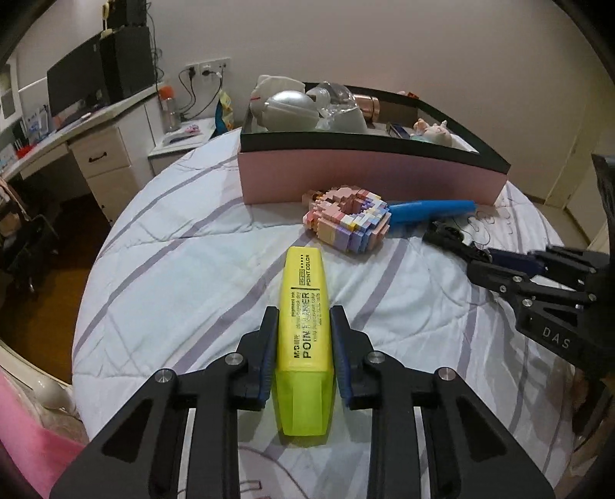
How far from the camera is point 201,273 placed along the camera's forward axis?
13.4 cm

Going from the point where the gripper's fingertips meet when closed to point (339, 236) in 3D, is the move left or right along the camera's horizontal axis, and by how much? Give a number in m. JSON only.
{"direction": "right", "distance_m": 0.023}

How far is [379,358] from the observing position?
0.075 m

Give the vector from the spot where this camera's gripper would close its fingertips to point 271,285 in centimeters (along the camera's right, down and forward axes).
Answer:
(-1.6, -1.6, 0.1)

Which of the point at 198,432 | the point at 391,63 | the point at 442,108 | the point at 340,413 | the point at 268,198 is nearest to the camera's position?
the point at 198,432

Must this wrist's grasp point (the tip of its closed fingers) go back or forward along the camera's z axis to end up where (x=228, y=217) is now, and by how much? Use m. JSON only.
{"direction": "forward", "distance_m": 0.036}

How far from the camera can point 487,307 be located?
0.124m

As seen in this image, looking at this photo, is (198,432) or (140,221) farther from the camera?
(140,221)

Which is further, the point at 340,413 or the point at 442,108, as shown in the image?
the point at 442,108

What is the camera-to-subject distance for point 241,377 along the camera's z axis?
72mm

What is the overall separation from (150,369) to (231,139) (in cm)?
26.3

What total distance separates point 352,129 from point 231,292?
0.596 feet

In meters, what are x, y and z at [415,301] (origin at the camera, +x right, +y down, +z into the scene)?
(0.068, 0.029, 0.127)

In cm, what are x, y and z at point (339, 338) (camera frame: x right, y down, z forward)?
(1.6, 3.5, 9.1)

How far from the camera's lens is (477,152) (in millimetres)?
211

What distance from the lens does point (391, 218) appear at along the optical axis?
6.17 inches

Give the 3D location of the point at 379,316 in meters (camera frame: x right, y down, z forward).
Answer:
(0.042, 0.034, 0.121)

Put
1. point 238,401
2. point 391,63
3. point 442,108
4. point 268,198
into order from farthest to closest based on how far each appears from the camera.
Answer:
point 442,108 > point 391,63 > point 268,198 > point 238,401

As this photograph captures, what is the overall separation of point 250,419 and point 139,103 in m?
1.146

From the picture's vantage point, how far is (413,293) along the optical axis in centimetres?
13.1

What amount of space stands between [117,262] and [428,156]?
25.3 cm

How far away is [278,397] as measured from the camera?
0.086m

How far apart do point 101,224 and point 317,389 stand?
171.3cm

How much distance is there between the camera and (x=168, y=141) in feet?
2.904

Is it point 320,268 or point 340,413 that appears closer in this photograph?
point 340,413

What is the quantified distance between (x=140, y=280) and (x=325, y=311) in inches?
4.57

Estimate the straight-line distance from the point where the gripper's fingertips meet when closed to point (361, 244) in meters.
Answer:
0.057
